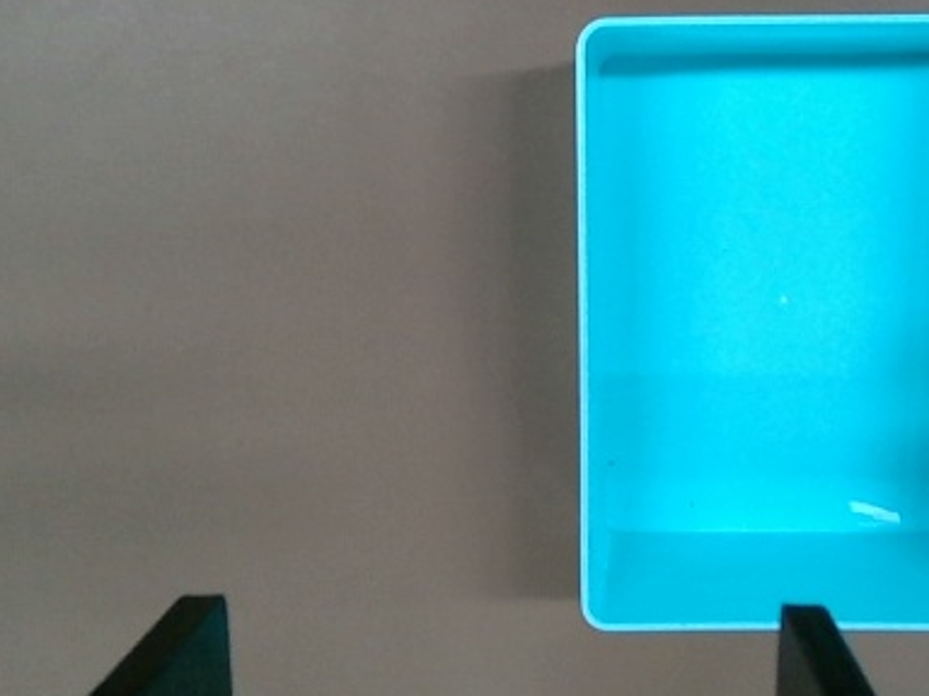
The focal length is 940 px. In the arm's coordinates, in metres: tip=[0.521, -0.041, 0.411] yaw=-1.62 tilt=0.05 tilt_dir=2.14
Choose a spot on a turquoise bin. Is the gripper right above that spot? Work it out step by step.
Turquoise bin: pixel (821, 22)
Going straight down, the gripper lands at: (578, 280)
Error right in the picture ≈ 0.117 m
Error up in the picture ≈ 0.136 m
Picture right, in the arm's axes = (cos(yaw), sin(yaw)) = (cos(-1.62), sin(-1.62)) = (-0.049, -0.999)
Picture up, in the arm's axes = (-sin(yaw), cos(yaw)) = (0.999, -0.049)
Move = error right × picture right + error up × picture up = 0.117 × (-0.049, -0.999) + 0.136 × (0.999, -0.049) = (0.130, -0.124) m
New position = tip + move = (0.521, -0.041) + (0.130, -0.124) = (0.651, -0.165) m
Distance to move = √(0.130² + (-0.124)²) = 0.180 m
Lined up (within 0.02 m)? 0.180 ≥ 0.02, so no
